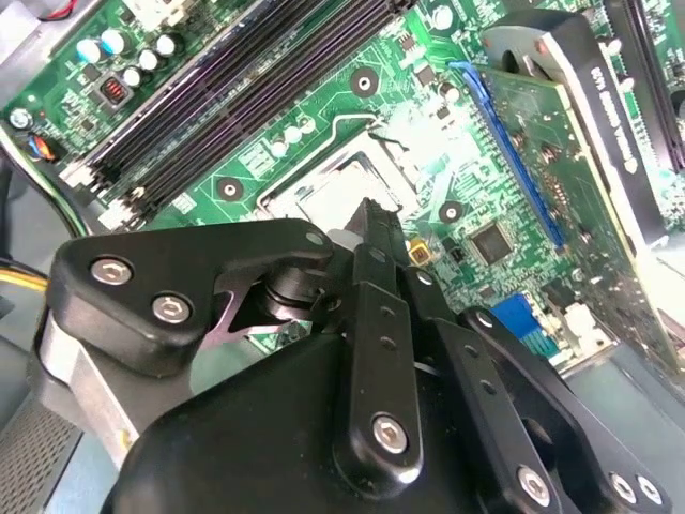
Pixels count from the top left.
Q: What distance separates the surface at (623, 494) from the camera?
1. 4.3cm 2. 8.0cm 3. 2.3cm
A: 2
Q: Depth estimate for the surface at (680, 293), please.
1. 42.5cm 2. 20.4cm 3. 88.6cm 4. 9.8cm
A: 2
Q: What's the depth to the surface at (115, 153)?
1. 16.7cm 2. 38.6cm 3. 25.4cm 4. 11.0cm
A: 1
Q: The surface at (318, 221) is how far from the camera?
1. 20.0cm 2. 13.3cm 3. 8.9cm
A: 1
